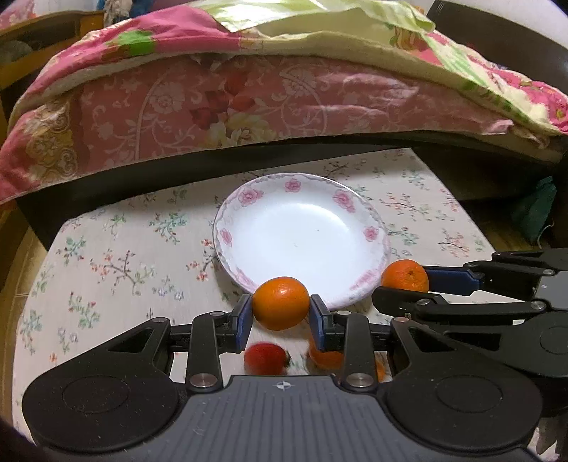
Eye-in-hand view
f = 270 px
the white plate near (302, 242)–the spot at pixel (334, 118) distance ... 18 cm
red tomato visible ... true
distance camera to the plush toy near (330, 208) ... no plush toy visible
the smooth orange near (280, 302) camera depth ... 14 cm
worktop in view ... true
